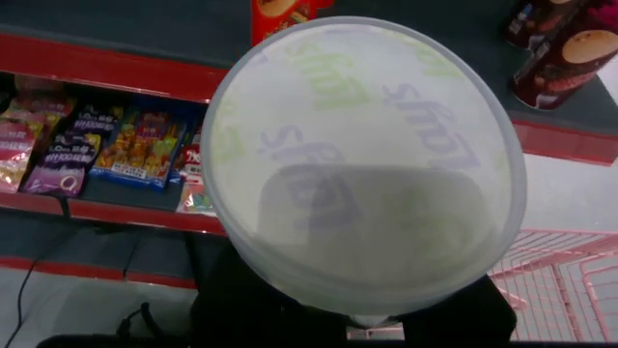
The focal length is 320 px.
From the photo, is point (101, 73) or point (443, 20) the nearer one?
point (101, 73)

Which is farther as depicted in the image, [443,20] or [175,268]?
[175,268]

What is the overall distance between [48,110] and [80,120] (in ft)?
0.24

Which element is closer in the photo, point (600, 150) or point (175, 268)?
point (600, 150)

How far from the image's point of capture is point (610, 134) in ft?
1.30

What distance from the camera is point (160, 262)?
1.01 meters

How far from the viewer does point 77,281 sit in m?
1.02

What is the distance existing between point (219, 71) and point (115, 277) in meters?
0.96

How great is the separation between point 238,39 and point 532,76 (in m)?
0.35

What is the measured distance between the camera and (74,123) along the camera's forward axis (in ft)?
2.50

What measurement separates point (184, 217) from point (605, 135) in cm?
72.6

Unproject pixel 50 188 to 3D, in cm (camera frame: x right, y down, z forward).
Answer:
(-55.0, 3.0, 67.7)

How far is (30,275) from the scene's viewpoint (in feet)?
3.34

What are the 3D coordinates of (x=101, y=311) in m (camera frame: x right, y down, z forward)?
(-0.647, 0.432, 0.996)

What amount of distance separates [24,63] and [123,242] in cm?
82.4

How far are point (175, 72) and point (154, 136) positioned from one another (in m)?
0.46

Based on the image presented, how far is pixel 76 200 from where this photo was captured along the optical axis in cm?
68.2

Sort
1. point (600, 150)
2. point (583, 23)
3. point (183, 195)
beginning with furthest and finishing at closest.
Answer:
point (183, 195) → point (600, 150) → point (583, 23)

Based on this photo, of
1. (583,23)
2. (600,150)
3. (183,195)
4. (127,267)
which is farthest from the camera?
(127,267)

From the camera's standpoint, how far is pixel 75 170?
699mm

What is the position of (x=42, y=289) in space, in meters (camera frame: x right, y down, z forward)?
(-0.842, 0.364, 1.005)

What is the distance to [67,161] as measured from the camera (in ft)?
2.32

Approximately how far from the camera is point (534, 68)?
366 millimetres
